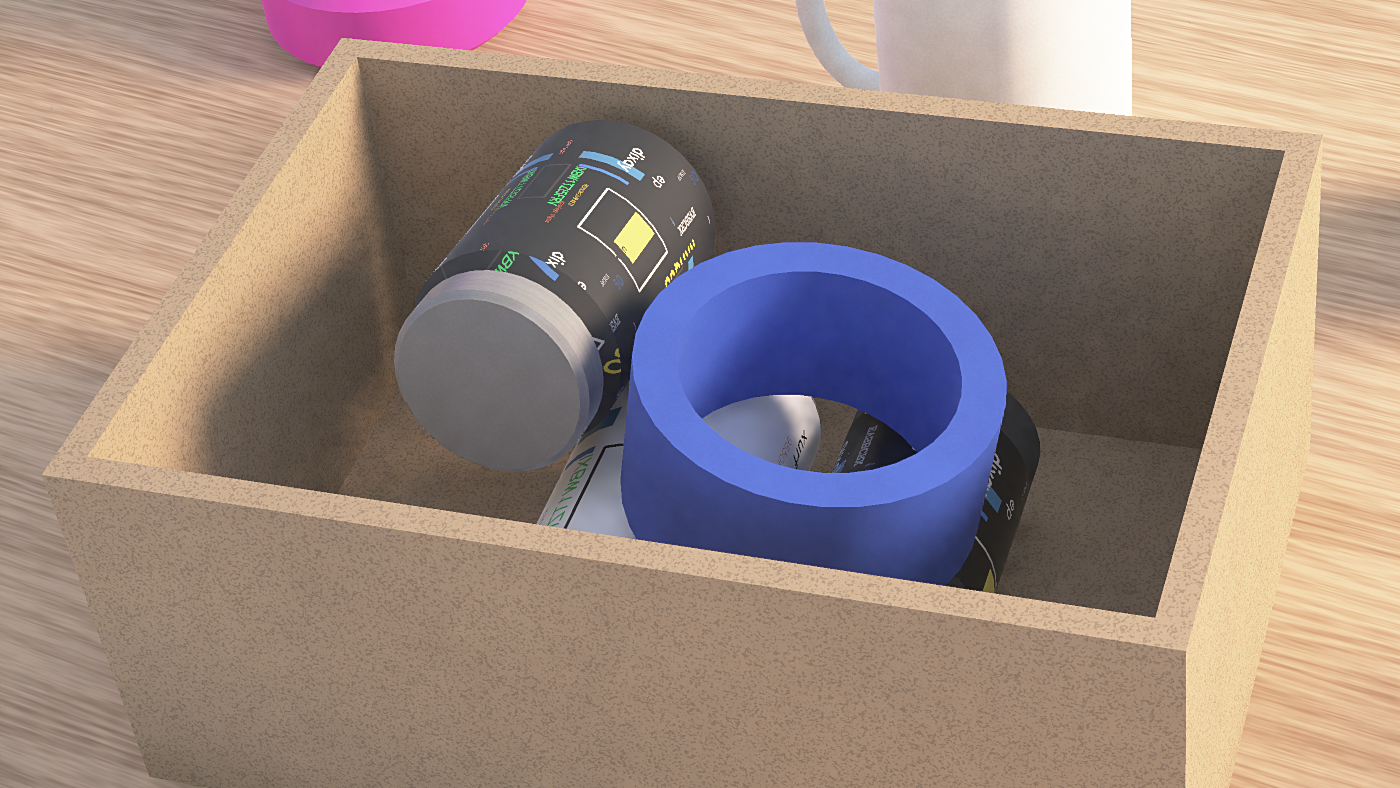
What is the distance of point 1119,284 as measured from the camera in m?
0.85

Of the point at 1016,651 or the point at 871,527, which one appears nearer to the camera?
the point at 1016,651

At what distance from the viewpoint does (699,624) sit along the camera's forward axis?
0.71 meters

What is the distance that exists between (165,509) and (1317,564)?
334 millimetres

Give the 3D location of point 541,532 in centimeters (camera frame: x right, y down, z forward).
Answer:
(-3.9, 3.4, 71.7)

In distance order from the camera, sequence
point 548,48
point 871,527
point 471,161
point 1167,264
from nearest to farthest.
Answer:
point 871,527 → point 1167,264 → point 471,161 → point 548,48

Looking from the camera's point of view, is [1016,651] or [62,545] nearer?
[1016,651]

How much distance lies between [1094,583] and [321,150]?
26.4 cm

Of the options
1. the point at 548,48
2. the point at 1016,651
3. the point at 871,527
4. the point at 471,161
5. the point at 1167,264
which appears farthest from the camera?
the point at 548,48

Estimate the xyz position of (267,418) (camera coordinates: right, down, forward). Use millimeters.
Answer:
(-128, 7, 857)

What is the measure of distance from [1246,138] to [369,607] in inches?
10.84

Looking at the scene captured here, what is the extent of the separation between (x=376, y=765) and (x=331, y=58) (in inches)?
8.86

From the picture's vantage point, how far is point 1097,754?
2.290 feet

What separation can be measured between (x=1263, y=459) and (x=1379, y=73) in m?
0.30

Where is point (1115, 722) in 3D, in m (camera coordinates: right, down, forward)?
(0.099, 0.078, 0.688)

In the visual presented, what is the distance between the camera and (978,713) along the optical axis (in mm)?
702

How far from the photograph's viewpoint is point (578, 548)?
2.335 feet

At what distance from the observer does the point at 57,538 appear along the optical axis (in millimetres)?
914

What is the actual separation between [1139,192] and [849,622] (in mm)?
194

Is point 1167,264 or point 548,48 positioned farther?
point 548,48

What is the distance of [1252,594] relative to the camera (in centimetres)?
78.1

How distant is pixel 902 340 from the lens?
797 millimetres

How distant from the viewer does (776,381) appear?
2.694 feet
